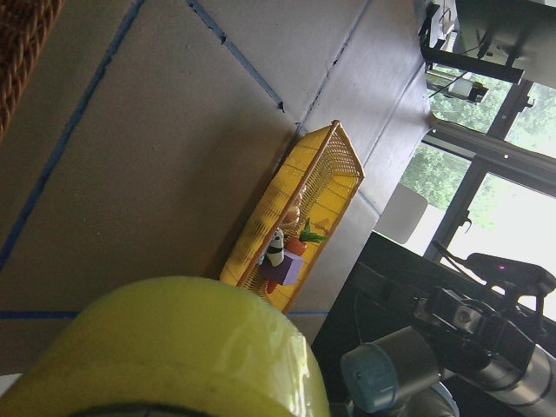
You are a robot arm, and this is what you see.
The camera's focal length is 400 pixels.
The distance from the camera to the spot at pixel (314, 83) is 0.789 m.
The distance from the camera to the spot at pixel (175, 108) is 0.525 m.
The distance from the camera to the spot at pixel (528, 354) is 0.381 m.
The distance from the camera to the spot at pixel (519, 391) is 0.391 m.
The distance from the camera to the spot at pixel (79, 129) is 0.428 m.
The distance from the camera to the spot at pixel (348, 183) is 0.956 m.
